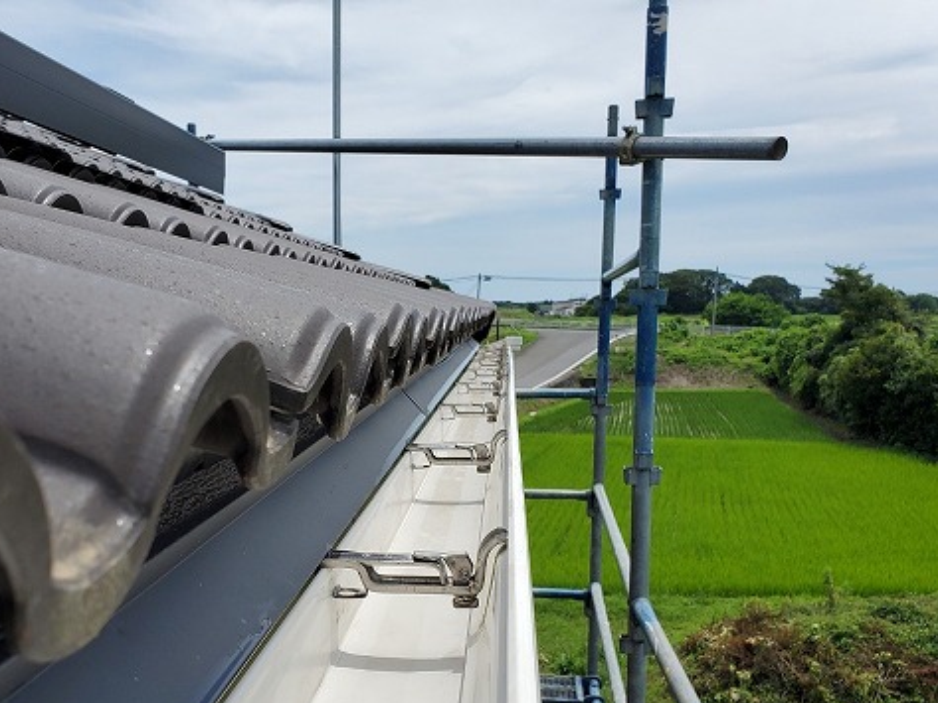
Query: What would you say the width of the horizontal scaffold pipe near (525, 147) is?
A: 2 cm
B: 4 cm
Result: B
